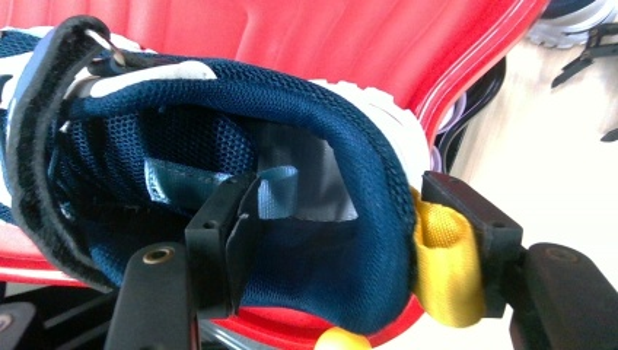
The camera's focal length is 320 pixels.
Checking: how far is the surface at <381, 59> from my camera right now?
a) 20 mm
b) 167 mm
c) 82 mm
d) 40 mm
b)
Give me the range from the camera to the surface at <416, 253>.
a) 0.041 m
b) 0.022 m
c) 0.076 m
c)
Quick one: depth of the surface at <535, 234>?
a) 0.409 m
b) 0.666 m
a)
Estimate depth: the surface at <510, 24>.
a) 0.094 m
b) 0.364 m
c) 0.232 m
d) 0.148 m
d)
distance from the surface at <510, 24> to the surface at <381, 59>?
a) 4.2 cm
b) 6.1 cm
b)
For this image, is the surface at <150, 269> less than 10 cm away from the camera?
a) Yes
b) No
a)
